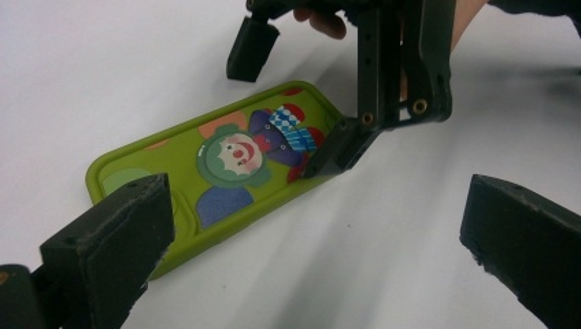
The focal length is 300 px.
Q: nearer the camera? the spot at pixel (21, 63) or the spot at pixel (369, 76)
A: the spot at pixel (369, 76)
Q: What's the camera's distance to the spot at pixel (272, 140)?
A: ~0.183 m
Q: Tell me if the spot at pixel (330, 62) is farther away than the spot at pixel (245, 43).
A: yes
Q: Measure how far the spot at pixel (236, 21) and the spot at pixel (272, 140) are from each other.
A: ~0.149 m
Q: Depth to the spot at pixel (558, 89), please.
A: ~0.253 m
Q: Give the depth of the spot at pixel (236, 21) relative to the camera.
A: ~0.269 m
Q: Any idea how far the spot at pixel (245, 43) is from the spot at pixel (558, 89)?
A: ~0.266 m
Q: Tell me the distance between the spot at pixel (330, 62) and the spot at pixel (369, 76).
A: ~0.127 m
